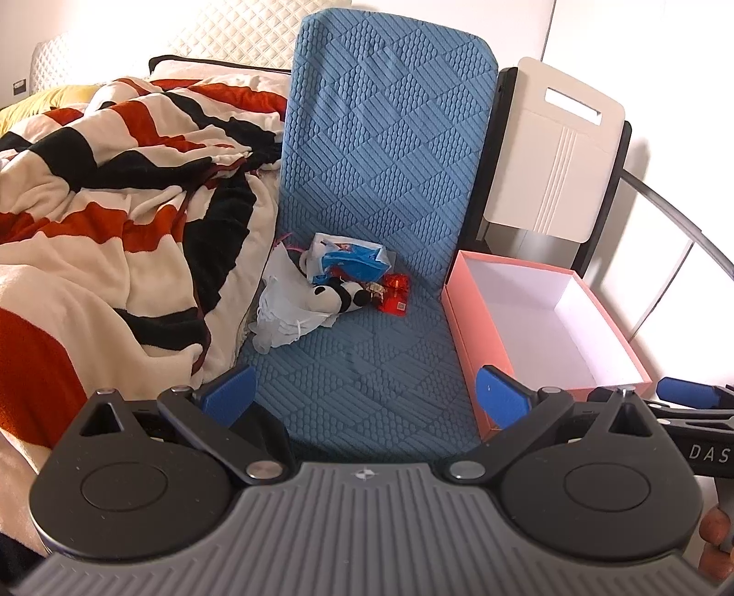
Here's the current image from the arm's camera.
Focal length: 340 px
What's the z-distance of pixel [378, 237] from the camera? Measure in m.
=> 0.669 meters
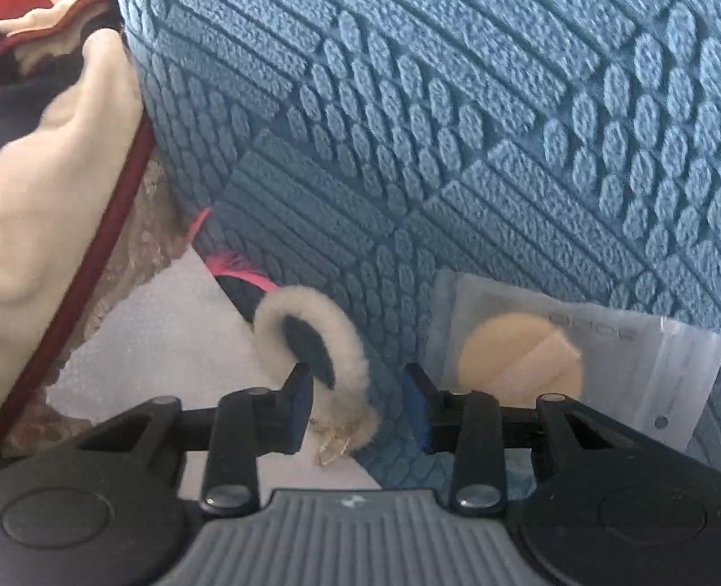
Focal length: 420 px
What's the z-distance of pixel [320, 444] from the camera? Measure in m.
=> 0.177 meters
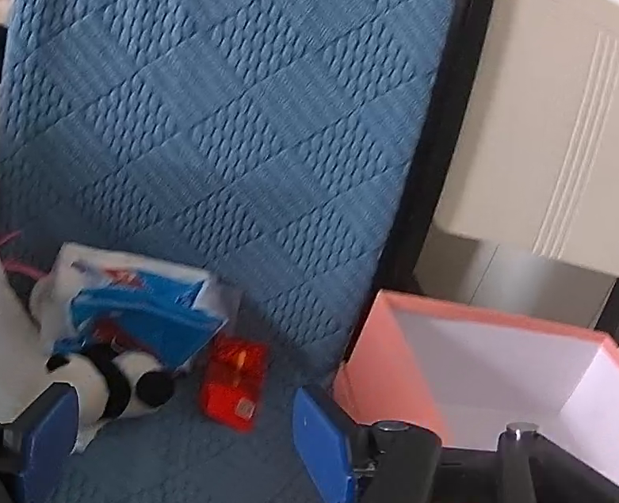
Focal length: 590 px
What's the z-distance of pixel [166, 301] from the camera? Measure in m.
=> 0.473 meters
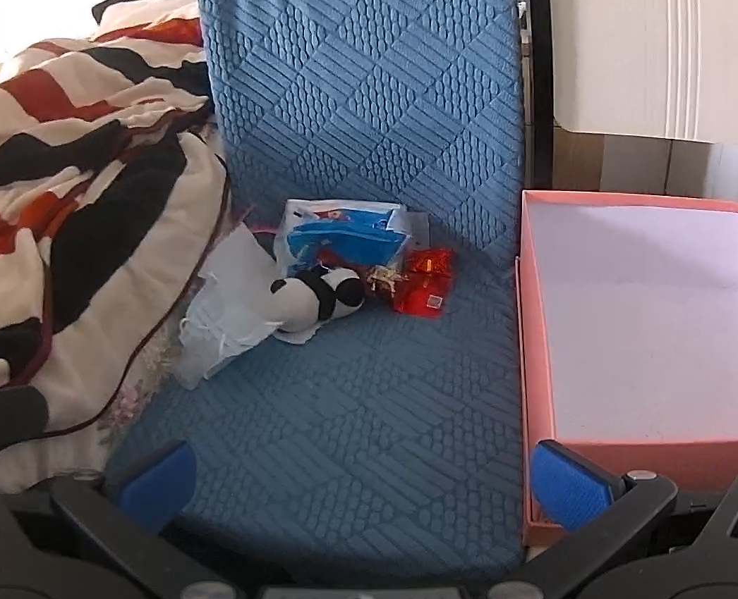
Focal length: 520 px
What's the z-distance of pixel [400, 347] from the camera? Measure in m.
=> 0.529 meters
